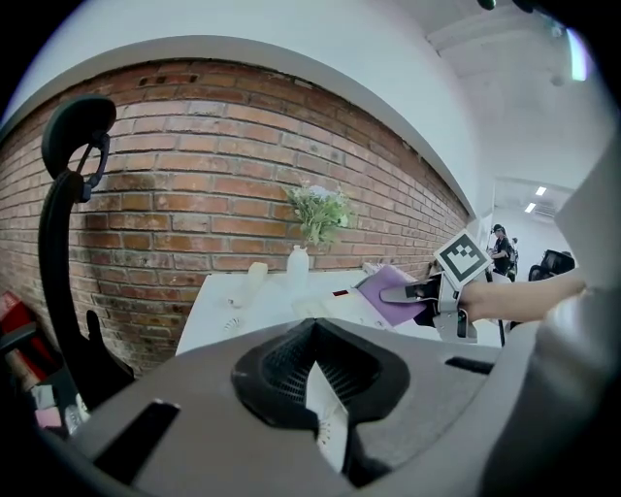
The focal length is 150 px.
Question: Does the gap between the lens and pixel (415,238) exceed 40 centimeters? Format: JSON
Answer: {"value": true}

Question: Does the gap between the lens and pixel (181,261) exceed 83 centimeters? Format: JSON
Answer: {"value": false}

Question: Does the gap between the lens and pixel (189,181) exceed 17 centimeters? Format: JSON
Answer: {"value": true}

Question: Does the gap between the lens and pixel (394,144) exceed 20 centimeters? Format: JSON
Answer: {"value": true}

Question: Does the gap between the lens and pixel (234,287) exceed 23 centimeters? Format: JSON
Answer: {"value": true}

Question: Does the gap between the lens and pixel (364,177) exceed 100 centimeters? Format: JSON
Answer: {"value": false}

